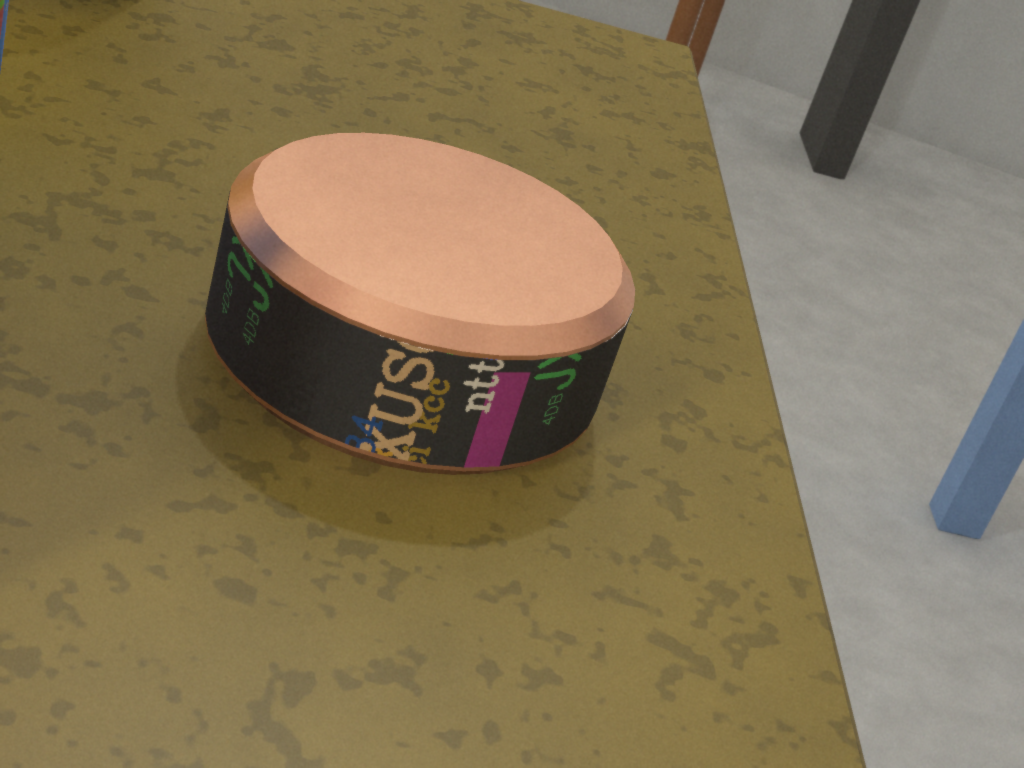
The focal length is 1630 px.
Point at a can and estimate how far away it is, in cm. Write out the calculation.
Pixel: (416, 303)
Endpoints: (218, 248), (613, 361)
Apparent size = sqrt((613 - 218)**2 + (361 - 248)**2) = 411 px
True size ~ 8.1 cm
Distance = focal length * true size / apparent size = 1630 * 8.1 / 411 = 32.1 cm
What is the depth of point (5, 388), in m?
0.30
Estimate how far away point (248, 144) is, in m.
0.42
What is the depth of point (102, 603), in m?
0.26
